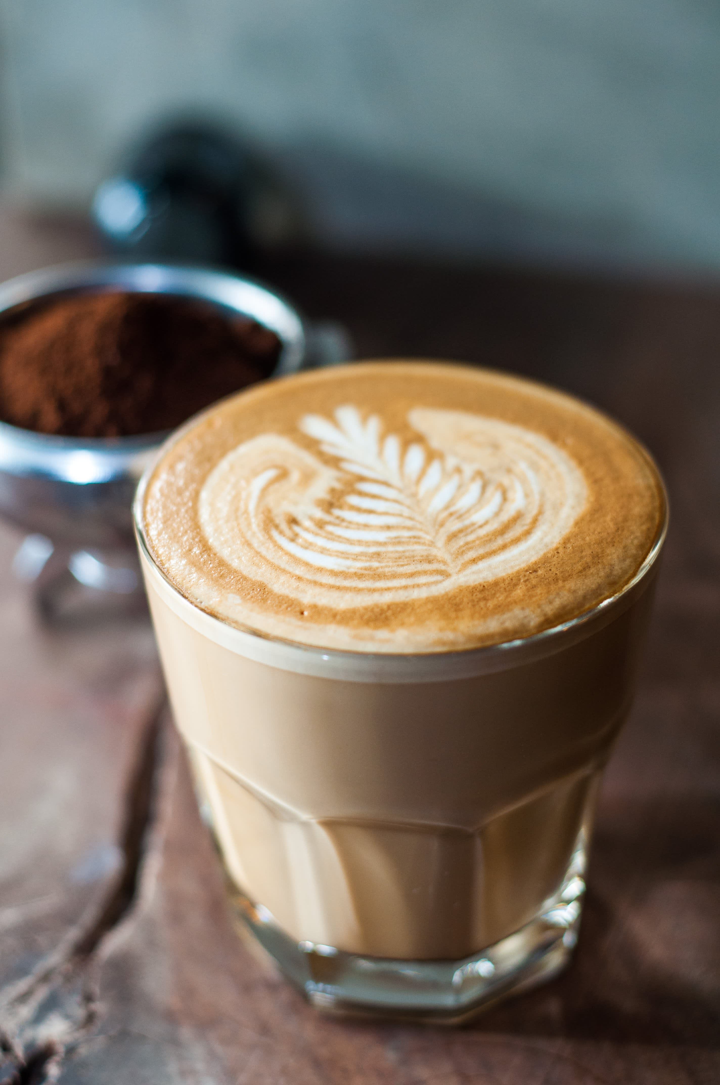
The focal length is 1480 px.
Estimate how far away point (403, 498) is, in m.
0.256
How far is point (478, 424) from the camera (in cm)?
27.1
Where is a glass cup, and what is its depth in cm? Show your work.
Position in the image: (403, 795)
Edge pixels: (186, 748), (590, 830)
Span in the image = √((590 − 186)² + (830 − 748)²) = 412 px
Physical span ≈ 6.9 cm
Depth = focal length × physical span / span in the image = 1480 × 6.9 / 412 = 24.8 cm
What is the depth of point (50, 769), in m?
0.320
